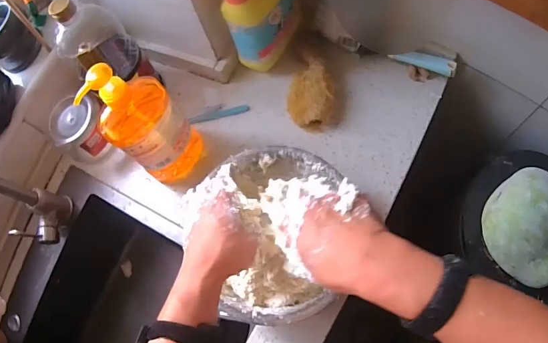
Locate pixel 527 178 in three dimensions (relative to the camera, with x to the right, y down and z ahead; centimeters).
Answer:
(36.3, -0.3, 50.8)

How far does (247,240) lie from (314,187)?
8.4cm

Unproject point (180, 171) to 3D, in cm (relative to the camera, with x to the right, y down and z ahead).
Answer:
(-15.3, -0.2, 66.2)

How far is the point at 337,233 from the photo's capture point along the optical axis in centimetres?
32.6

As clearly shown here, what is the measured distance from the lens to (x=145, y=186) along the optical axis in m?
0.683

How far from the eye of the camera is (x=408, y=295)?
28.3 cm

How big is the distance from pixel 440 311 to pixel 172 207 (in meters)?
0.491

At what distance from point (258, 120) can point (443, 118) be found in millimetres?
394

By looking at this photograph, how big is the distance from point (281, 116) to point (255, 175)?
5.67 inches

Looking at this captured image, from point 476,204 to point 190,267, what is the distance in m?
0.486

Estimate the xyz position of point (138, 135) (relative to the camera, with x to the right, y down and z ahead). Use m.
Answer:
(-0.180, -0.052, 0.528)

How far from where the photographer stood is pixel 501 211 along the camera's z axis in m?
0.517

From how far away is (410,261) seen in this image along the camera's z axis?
29.3 cm

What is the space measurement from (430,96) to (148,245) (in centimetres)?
63.7

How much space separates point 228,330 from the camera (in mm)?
365

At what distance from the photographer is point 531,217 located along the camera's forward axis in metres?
0.483

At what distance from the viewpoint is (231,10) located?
0.544 meters

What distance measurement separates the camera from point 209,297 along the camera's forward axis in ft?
1.142
